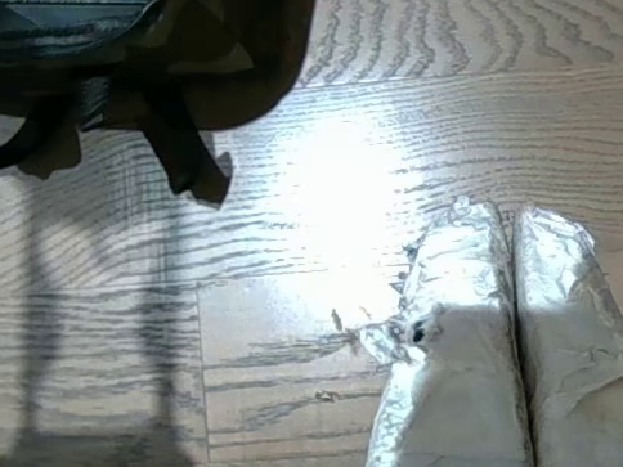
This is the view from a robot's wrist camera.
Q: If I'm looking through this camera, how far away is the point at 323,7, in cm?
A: Around 62.1 cm.
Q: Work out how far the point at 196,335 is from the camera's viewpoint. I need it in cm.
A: Around 61.6 cm.
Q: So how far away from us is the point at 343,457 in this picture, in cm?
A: Around 58.6 cm.
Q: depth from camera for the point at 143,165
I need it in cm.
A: Around 63.5 cm.
